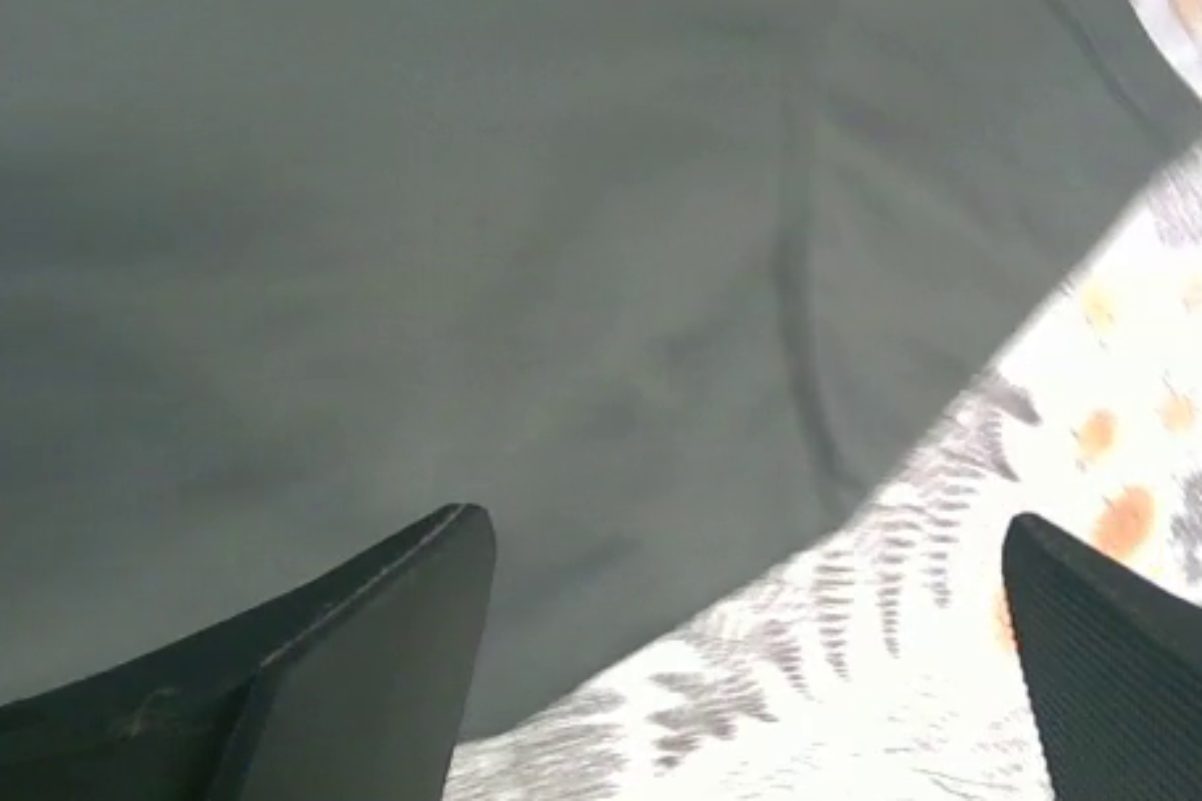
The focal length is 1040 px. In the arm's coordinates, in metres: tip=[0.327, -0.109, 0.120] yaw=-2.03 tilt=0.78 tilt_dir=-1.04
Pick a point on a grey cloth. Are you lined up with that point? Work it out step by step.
Grey cloth: pixel (573, 148)
Where the gripper would land, going straight down: (525, 384)
Offset right in the picture ≈ 0.013 m
Offset up in the picture ≈ 0.053 m
Picture right, in the arm's axes = (cos(yaw), sin(yaw)) = (cos(-2.03), sin(-2.03)) = (-0.443, -0.896)
Picture up, in the arm's axes = (-sin(yaw), cos(yaw)) = (0.896, -0.443)
Move = offset right × picture right + offset up × picture up = 0.013 × (-0.443, -0.896) + 0.053 × (0.896, -0.443) = (0.042, -0.035) m
Goal = tip + move = (0.327, -0.109) + (0.042, -0.035) = (0.369, -0.144) m
Distance to move = √(0.042² + (-0.035)²) = 0.055 m
Lined up (within 0.02 m)? 0.055 ≥ 0.02, so no
